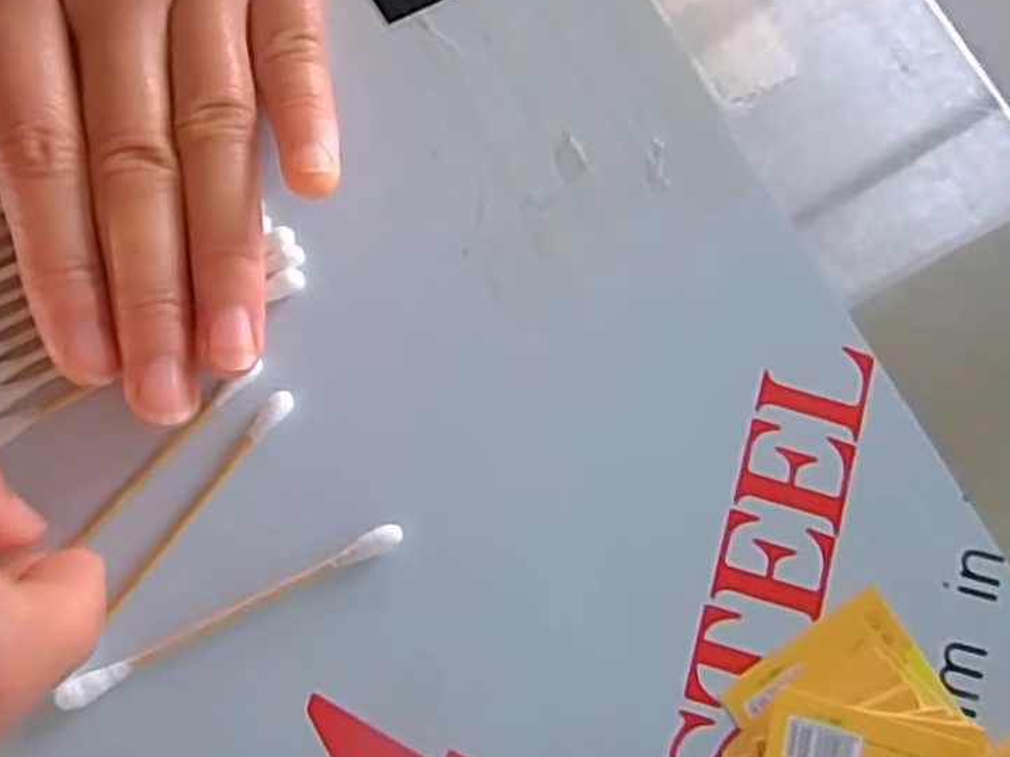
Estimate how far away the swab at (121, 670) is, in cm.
17.7
